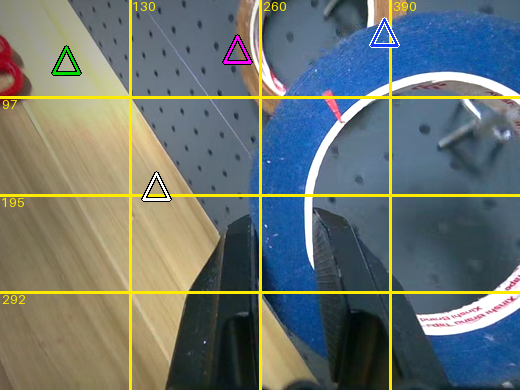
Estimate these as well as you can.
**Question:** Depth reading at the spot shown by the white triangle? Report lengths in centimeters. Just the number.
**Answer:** 30.4

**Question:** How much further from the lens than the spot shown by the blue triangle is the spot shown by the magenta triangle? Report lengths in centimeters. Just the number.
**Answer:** 11.4

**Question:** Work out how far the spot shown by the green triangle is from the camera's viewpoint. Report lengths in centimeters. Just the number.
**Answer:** 32.4

